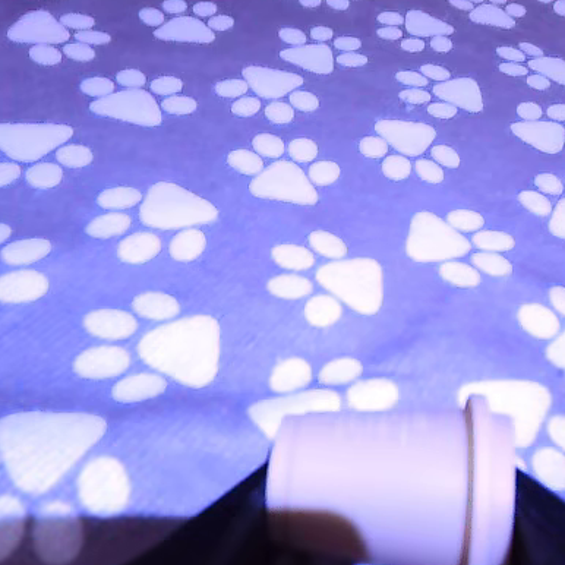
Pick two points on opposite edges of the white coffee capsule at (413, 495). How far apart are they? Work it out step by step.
True size ≈ 4.2 cm
Opposite edges: (265, 490), (514, 500)
Size in the image = √((514 - 265)² + (500 - 490)²) = 249 px
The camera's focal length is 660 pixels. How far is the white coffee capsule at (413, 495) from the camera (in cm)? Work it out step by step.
Depth = focal length × true size / size in the image = 660 × 4.2 / 249 = 11.1 cm
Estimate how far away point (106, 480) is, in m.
0.128
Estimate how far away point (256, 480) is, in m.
0.119
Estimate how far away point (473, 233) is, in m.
0.193
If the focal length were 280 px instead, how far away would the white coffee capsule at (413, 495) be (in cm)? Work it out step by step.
Depth = focal length × true size / size in the image = 280 × 4.2 / 249 = 4.7 cm
